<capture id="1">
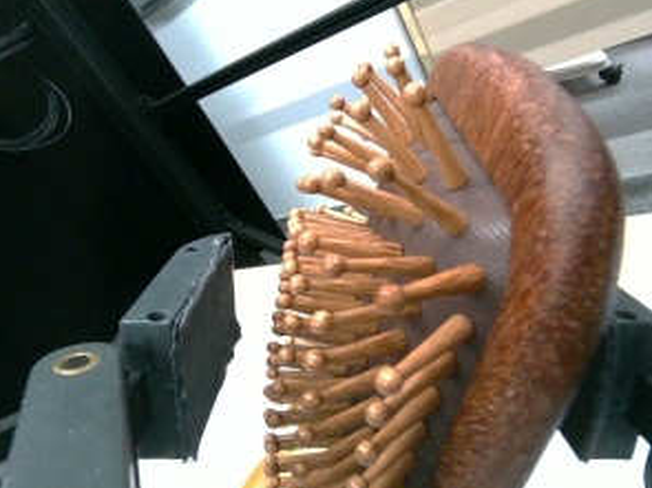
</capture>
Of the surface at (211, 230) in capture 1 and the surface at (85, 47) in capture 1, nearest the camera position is the surface at (85, 47) in capture 1.
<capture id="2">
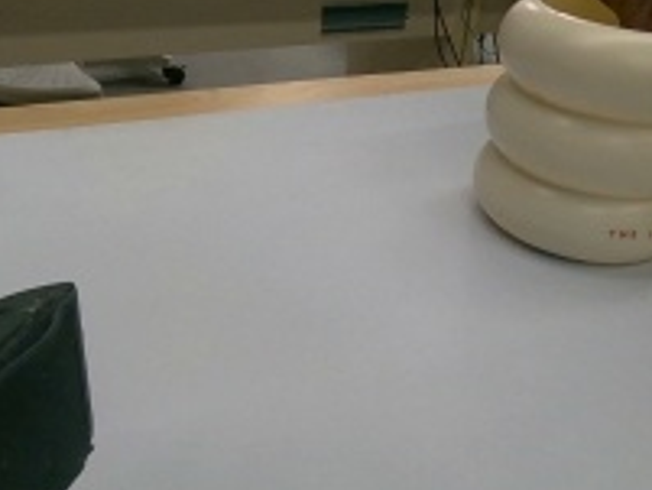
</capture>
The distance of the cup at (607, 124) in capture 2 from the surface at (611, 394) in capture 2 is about 0.11 m.
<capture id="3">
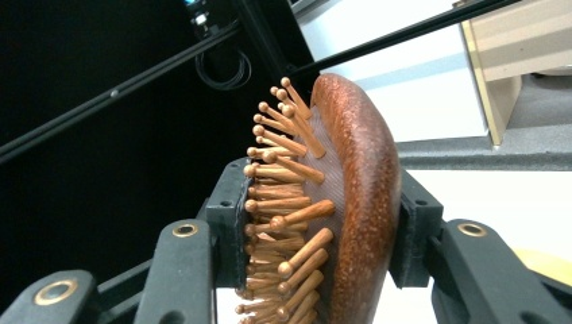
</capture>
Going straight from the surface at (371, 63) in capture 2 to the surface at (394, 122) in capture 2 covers 1.27 m.
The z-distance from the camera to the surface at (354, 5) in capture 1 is 0.92 m.
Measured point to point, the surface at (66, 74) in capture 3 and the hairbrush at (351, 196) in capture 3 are 1.27 m apart.
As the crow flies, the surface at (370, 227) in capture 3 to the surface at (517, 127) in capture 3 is 1.69 m.
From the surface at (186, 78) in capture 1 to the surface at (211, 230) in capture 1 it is 0.50 m.
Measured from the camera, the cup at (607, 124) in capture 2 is 0.28 m away.
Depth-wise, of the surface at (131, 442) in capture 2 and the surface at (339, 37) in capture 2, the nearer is the surface at (131, 442) in capture 2.
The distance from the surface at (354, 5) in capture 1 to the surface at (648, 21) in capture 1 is 0.67 m.
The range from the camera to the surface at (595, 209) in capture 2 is 0.29 m.
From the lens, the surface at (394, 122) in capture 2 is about 0.44 m away.
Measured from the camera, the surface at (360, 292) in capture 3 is 0.07 m away.
